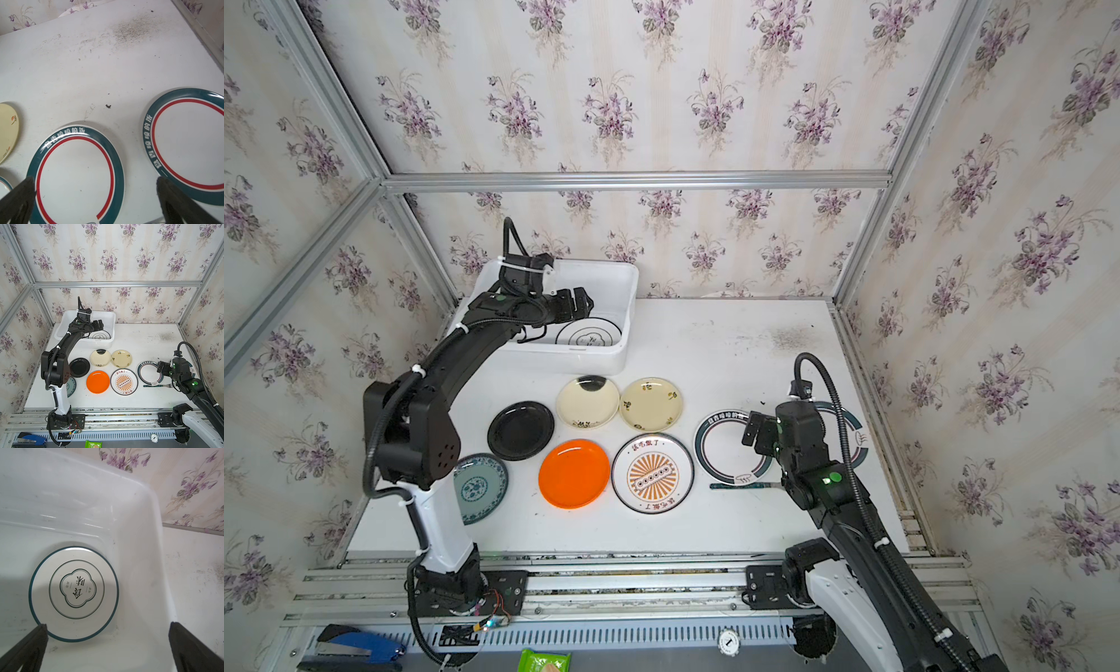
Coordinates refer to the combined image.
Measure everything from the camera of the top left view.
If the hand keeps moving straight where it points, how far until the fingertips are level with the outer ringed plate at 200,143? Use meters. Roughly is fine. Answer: 0.10 meters.
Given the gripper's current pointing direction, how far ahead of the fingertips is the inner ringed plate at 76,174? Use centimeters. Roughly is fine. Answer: 9 centimeters.
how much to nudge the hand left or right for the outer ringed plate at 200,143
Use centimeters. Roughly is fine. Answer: Right by 18 centimeters.
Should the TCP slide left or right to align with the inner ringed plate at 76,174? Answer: Left.
